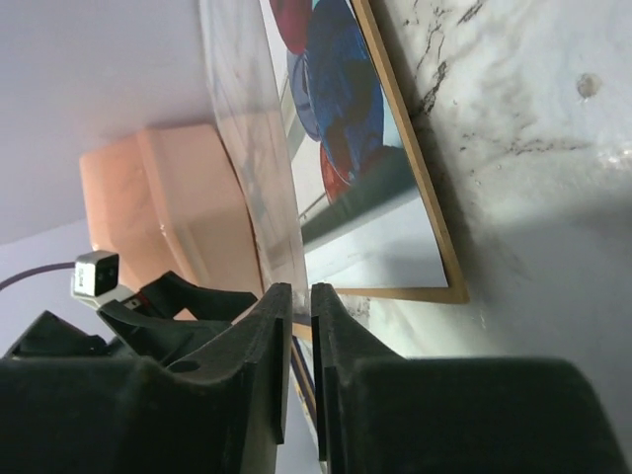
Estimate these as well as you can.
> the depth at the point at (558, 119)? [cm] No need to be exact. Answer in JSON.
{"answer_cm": 7}
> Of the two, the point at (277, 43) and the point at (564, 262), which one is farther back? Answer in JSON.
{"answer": "point at (277, 43)"}
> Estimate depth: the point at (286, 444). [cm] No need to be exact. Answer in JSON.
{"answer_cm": 94}
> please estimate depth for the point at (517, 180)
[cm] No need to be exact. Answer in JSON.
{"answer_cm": 9}
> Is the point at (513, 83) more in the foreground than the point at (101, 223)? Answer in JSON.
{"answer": true}
